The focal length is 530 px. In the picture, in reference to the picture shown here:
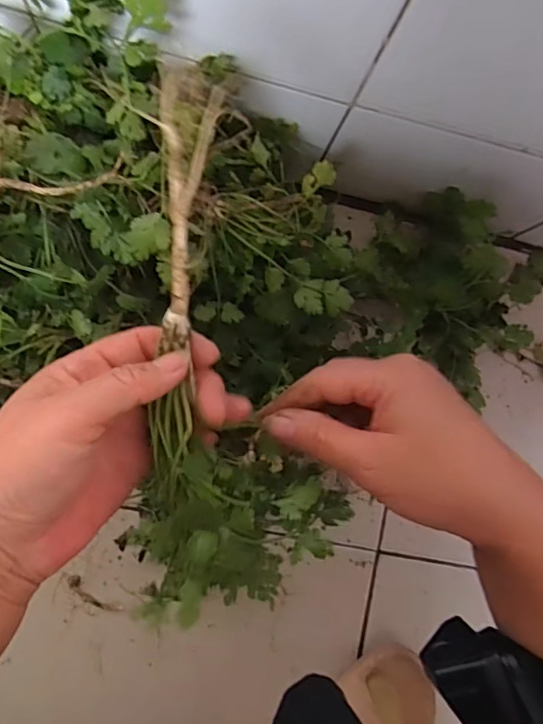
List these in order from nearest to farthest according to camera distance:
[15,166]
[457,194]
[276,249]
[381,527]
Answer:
[15,166] → [276,249] → [457,194] → [381,527]

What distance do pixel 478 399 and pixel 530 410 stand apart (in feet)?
0.223

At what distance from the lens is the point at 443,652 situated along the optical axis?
0.248 metres

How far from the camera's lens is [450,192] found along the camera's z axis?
43.5 cm

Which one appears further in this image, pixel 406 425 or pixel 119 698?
pixel 119 698

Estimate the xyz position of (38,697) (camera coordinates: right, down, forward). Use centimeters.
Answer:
(-18.7, 27.0, 42.9)

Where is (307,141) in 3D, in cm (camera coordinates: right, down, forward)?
(2.7, -16.5, 39.9)

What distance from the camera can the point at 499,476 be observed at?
0.227m

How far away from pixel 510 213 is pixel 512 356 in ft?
0.441

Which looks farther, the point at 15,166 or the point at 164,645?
the point at 164,645

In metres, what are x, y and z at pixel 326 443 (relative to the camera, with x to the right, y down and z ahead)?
(0.026, 0.038, 0.252)

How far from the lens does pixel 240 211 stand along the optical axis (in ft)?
1.124

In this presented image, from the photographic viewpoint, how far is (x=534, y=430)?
512 mm

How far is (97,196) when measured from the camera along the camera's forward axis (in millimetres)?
319

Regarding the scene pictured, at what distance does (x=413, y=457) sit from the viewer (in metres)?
0.229

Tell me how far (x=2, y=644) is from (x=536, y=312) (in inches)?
19.61

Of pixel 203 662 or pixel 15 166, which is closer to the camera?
pixel 15 166

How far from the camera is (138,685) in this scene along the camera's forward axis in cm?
44.2

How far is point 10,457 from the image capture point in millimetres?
201

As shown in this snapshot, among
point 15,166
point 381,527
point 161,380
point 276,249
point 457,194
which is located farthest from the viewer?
point 381,527

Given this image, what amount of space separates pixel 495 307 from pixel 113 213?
0.347m

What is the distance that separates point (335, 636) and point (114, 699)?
190 mm

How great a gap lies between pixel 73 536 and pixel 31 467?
48 mm
